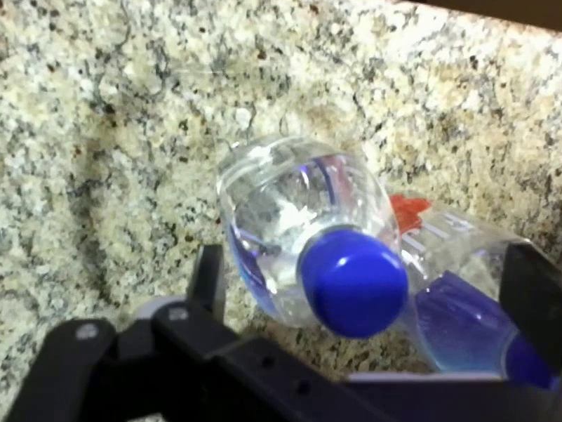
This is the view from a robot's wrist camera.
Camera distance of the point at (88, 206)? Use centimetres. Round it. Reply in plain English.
From where the picture was taken, the point at (88, 206) is about 30 centimetres away.
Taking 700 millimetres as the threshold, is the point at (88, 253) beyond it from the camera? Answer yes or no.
No
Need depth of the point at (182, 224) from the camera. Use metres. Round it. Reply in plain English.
The distance from the camera to the point at (182, 224) is 0.32 metres.
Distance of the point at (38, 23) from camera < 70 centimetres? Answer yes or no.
Yes
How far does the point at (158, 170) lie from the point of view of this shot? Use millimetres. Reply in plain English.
The estimated depth of the point at (158, 170) from the camera is 307 millimetres.
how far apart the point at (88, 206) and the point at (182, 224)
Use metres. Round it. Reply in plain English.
The distance separating the point at (88, 206) and the point at (182, 224) is roughly 0.06 metres.
